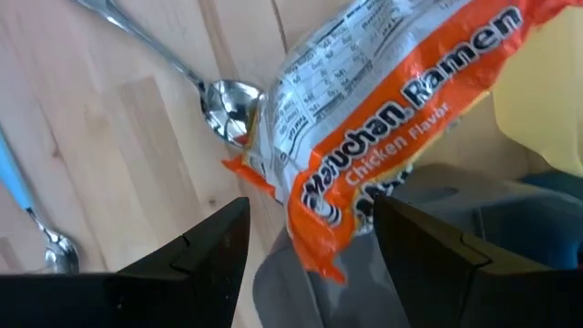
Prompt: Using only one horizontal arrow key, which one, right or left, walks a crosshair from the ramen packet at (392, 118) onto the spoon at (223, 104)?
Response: Left.

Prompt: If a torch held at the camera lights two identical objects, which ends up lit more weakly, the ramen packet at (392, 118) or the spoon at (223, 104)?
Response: The spoon.

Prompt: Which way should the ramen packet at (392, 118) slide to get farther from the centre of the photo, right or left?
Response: Right.

